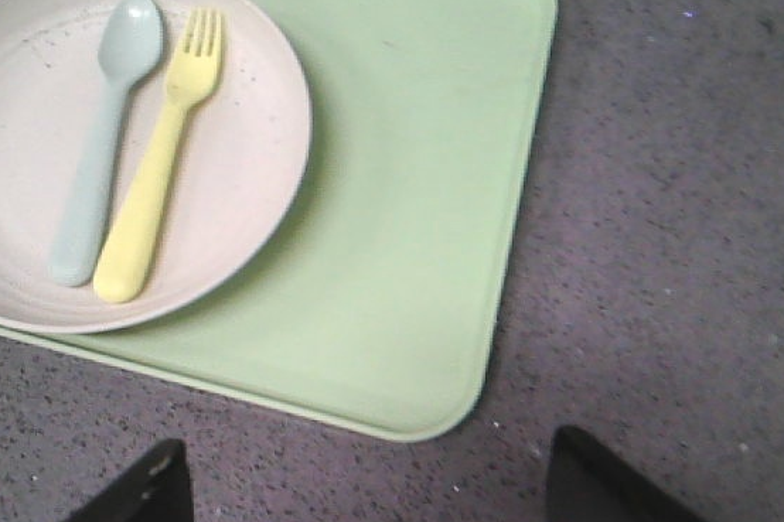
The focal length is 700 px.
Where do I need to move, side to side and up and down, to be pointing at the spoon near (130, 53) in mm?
Left: 125 mm, then up: 61 mm

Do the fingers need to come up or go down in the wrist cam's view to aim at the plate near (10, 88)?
Up

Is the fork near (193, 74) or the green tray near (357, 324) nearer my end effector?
The green tray

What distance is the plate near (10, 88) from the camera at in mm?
359 mm

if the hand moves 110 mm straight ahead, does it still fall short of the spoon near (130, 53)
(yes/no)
Yes

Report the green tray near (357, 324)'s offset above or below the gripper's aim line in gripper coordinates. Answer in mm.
Down: 52 mm

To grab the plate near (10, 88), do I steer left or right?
Left

